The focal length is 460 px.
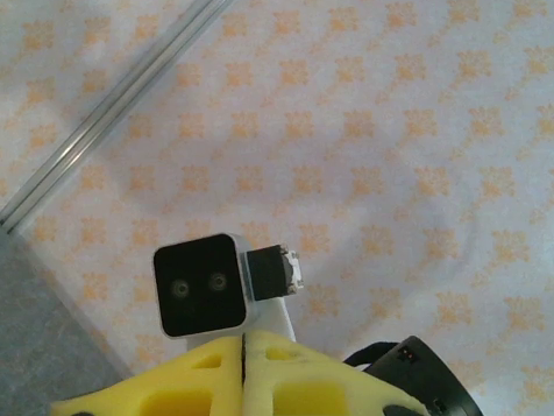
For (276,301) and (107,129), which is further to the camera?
(107,129)

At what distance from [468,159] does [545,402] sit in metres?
0.345

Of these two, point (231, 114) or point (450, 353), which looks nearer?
point (450, 353)

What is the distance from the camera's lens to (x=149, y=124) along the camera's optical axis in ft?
2.589

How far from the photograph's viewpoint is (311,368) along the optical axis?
7.6cm

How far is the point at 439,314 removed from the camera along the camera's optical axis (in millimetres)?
678

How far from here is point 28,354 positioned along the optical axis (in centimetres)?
53.7

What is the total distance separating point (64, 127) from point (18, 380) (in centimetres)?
42.4

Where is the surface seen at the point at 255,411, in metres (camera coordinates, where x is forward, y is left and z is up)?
(0.065, 0.003, -0.028)

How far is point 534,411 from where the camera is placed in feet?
2.112

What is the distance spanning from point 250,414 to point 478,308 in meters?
0.682

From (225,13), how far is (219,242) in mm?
706

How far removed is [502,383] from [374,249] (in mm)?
244

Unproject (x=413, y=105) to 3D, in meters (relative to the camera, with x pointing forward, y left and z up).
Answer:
(0.730, -0.215, 0.162)

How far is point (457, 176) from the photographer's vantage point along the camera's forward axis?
2.307 ft

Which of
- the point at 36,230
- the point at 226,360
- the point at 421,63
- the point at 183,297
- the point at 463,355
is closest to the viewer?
the point at 226,360

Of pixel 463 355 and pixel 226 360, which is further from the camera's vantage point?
pixel 463 355

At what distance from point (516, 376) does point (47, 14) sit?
2.623ft

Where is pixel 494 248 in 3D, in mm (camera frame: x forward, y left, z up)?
(680, -311, -58)

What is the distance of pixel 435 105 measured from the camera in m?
0.724

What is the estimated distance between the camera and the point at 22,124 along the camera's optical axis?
0.674 meters

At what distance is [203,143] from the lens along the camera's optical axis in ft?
2.530

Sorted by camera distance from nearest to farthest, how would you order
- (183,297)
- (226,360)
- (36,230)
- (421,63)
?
(226,360) < (183,297) < (421,63) < (36,230)
